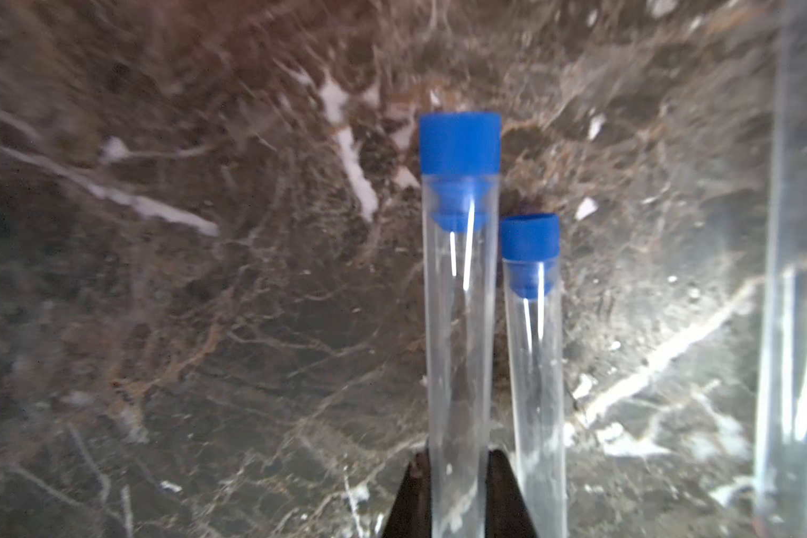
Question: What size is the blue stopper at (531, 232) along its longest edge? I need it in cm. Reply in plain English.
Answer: Roughly 2 cm.

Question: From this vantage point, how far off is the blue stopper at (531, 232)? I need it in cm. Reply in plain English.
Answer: I'd say 9 cm.

